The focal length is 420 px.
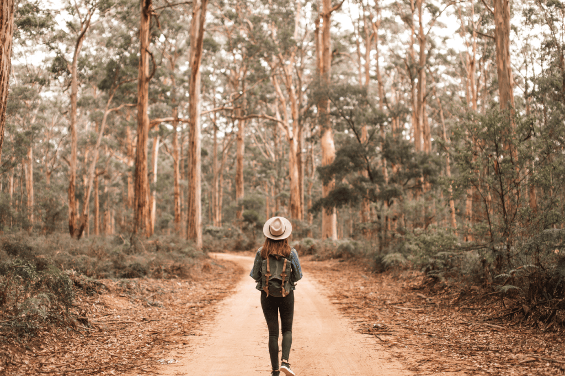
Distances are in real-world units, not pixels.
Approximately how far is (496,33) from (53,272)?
447 inches

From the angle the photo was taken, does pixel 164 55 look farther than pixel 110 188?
No

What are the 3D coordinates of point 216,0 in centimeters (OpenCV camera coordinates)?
(-387, -1090, 2436)

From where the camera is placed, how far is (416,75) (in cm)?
2630

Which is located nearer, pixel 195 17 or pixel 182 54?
pixel 195 17

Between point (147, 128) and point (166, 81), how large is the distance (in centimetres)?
1474

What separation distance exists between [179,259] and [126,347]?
294 inches

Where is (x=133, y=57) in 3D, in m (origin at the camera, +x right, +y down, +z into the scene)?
(-8.04, -7.06, 22.55)

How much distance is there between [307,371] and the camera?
435 centimetres

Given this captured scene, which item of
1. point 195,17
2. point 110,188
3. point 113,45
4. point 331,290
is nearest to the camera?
point 331,290

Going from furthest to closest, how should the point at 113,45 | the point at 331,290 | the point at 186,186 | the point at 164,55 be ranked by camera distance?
1. the point at 186,186
2. the point at 164,55
3. the point at 113,45
4. the point at 331,290

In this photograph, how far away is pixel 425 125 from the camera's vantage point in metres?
27.6

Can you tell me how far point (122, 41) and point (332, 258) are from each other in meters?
17.6

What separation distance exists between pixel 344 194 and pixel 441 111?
67.8 feet

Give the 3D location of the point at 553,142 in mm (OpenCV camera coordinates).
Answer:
(4543, -764, 7027)

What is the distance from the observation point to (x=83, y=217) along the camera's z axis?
19141 mm

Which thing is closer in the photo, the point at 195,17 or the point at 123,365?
the point at 123,365

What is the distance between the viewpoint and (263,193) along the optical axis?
35.9m

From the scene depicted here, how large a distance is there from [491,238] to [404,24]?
2371 cm

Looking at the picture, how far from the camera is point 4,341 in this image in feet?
15.6

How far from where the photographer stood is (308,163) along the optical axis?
38531mm

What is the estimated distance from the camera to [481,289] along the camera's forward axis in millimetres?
7188

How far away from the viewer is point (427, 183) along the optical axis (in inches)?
599
